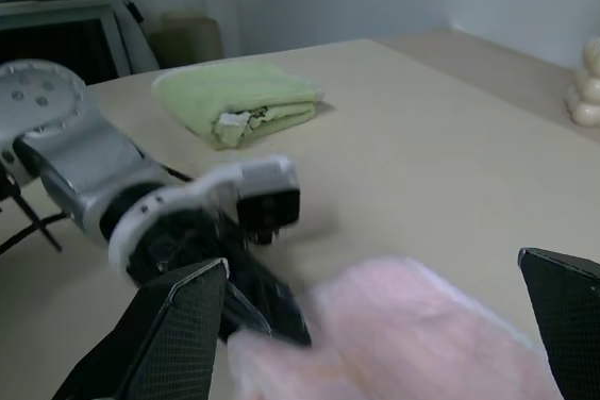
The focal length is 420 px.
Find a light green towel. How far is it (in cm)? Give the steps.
Location: (230, 102)
Edge pixels: (171, 112), (320, 91)
Size in the image = sqrt((320 - 171)^2 + (112 - 91)^2) = 150 px
Physical size: about 16.2 cm
Depth = focal length * physical size / size in the image = 420 * 16.2 / 150 = 45.4 cm
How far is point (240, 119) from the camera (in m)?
0.417
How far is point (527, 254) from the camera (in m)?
0.100
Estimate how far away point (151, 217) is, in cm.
21.0
